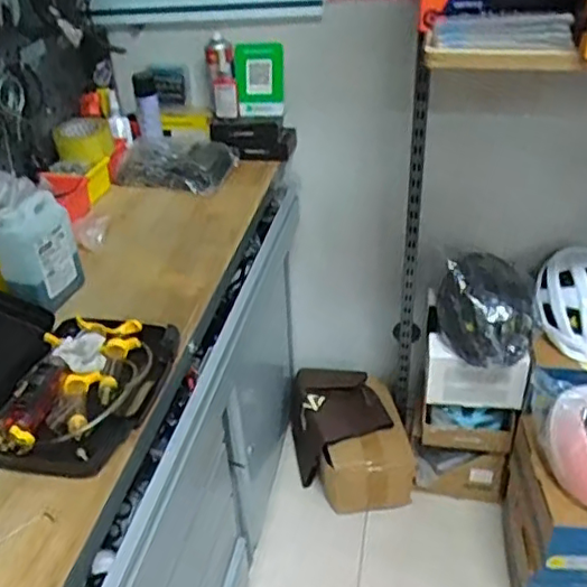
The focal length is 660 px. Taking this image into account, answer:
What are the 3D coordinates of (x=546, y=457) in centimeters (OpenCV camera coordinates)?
(52.0, 33.8, 135.3)

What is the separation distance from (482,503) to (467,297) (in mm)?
589

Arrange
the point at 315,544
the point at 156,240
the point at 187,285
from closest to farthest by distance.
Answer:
the point at 187,285, the point at 156,240, the point at 315,544

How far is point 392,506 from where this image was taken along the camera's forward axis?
1709 millimetres

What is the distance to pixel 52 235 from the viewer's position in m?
1.023

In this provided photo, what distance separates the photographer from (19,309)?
3.257 ft

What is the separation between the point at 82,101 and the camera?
1.457 meters

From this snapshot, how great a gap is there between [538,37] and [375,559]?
1.233 m

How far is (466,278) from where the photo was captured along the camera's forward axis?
1495 millimetres

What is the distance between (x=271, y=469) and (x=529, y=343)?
0.723m

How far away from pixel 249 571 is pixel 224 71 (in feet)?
3.775

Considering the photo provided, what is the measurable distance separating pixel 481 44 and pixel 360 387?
3.571ft

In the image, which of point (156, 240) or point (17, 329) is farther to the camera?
point (156, 240)

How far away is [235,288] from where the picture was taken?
1367 millimetres

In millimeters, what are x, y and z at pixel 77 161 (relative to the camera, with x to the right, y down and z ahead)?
(-432, -264, 1320)

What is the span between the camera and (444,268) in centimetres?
154.4

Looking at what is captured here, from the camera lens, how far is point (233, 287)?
135.4cm

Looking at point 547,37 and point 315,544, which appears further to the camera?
point 315,544

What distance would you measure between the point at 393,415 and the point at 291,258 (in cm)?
53.6

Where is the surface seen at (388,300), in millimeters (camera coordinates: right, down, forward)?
(264, 20, 1836)

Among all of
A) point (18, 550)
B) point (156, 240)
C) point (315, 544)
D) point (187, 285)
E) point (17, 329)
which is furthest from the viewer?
point (315, 544)

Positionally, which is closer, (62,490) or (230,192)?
(62,490)

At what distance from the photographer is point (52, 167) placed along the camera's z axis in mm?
1314
